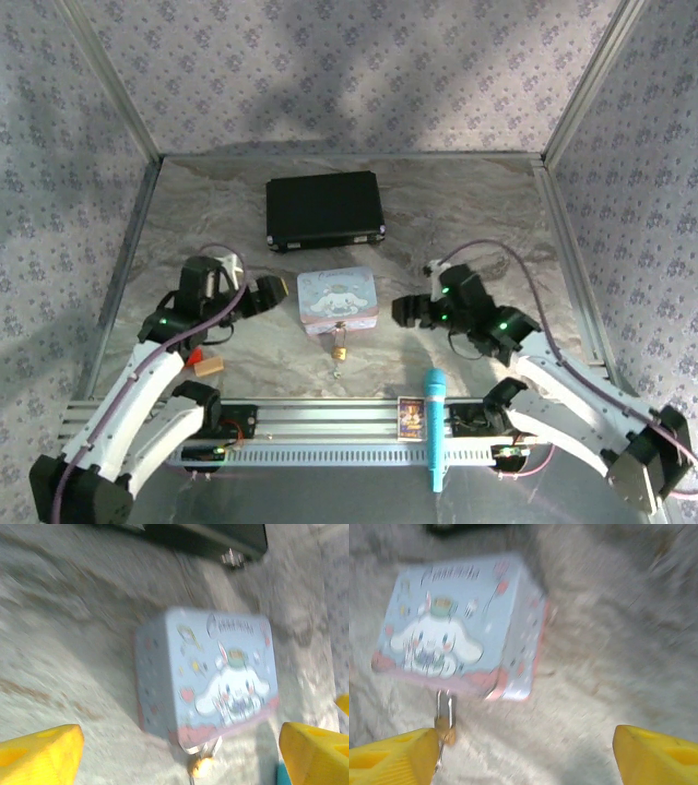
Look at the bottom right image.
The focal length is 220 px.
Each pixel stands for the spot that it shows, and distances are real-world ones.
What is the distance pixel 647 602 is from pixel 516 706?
0.167 meters

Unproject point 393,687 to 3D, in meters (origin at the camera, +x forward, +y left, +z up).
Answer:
(0.336, 0.201, -0.051)

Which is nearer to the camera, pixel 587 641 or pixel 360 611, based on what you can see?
pixel 587 641

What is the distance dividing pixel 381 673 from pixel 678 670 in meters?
0.290

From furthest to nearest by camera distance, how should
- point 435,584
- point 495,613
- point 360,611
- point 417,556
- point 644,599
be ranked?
1. point 360,611
2. point 417,556
3. point 435,584
4. point 644,599
5. point 495,613

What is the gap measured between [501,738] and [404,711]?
6.55 inches

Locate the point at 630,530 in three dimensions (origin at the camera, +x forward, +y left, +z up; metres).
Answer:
(0.229, -0.113, 0.131)

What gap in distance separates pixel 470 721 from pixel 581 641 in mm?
158

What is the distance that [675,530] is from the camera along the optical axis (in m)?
0.210

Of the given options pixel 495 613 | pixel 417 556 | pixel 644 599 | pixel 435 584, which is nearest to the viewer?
pixel 495 613

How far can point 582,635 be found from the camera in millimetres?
225

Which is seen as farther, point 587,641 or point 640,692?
point 587,641

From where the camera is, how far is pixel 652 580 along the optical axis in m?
0.208

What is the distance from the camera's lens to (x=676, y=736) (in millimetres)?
173

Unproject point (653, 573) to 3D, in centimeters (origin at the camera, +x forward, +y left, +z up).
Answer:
(20.9, -12.5, 7.8)

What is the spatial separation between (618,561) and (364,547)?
0.546 m

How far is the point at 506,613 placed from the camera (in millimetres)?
180

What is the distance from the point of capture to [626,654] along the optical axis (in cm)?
20.3

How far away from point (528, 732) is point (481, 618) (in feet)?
0.411

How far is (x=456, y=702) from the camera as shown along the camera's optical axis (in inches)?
10.87

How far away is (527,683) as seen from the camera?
22.4cm

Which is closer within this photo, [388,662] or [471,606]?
[471,606]

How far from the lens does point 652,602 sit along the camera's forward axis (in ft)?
0.668
